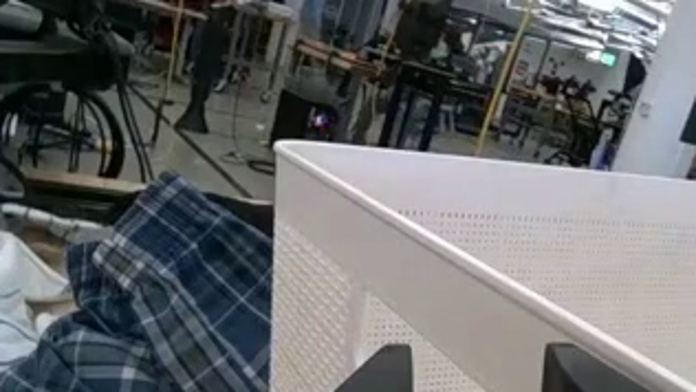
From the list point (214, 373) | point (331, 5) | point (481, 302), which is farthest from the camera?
point (331, 5)

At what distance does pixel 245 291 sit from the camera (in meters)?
0.355

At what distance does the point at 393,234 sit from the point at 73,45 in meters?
0.765

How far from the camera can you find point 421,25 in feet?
16.851

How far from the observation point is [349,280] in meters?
0.219

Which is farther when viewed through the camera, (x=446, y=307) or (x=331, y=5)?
(x=331, y=5)

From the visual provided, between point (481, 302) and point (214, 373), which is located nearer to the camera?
point (481, 302)

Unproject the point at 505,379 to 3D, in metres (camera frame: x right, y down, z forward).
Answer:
(0.032, 0.038, 0.141)

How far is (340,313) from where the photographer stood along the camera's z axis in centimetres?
22.6

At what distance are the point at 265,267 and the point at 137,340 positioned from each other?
7.1cm

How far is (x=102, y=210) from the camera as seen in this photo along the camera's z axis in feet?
2.617

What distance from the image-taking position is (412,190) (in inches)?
12.22

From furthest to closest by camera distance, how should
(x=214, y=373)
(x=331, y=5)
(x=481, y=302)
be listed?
(x=331, y=5)
(x=214, y=373)
(x=481, y=302)

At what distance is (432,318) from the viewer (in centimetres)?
16.9

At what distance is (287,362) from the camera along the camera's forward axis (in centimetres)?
27.5

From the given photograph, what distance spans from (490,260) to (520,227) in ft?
0.074

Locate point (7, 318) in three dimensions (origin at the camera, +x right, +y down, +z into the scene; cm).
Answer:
(-22.1, 8.1, 47.5)

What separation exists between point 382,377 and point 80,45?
33.84 inches

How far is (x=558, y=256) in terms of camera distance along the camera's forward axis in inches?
13.86

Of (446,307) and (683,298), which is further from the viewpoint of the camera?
(683,298)

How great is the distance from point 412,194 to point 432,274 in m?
0.145

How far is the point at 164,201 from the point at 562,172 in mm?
200

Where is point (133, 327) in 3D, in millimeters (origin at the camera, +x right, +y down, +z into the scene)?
(-105, 65, 356)
